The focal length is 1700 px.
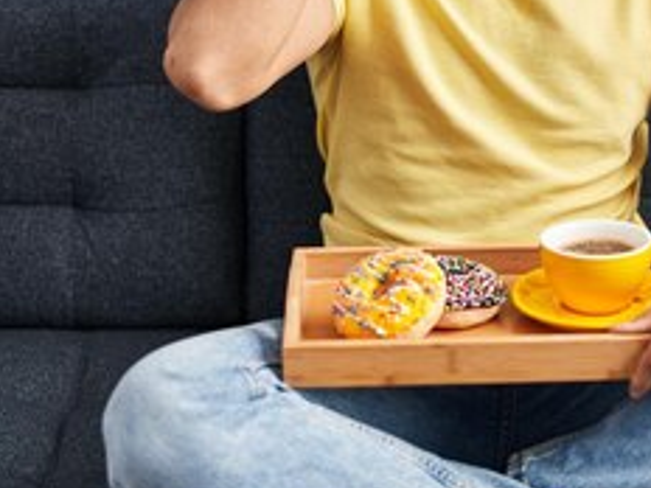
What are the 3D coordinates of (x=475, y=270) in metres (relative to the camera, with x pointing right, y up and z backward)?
(0.13, -0.02, -1.49)

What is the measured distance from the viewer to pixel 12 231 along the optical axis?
6.06ft

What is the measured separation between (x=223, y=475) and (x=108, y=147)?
0.57 m

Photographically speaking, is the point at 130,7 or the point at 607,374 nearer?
the point at 607,374

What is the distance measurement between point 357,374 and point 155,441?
17cm

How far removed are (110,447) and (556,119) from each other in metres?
0.53

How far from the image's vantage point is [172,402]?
4.57ft

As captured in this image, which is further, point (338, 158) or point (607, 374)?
point (338, 158)

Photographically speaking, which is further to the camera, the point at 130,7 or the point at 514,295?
the point at 130,7

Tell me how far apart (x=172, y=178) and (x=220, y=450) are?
1.71 feet

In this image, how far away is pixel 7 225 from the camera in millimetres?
1851

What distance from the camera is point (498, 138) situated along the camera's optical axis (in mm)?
1640

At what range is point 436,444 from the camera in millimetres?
1526

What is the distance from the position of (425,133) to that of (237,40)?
0.23 metres

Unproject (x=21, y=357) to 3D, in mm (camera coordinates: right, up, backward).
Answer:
(-314, -116, -1806)

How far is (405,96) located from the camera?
165 centimetres

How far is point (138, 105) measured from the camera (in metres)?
1.82

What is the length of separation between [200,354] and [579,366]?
314mm

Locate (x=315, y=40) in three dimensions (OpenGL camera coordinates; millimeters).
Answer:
(-9, 192, -1598)

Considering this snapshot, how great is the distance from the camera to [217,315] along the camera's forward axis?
1.86 meters

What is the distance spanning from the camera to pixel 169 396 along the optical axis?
1.40 meters
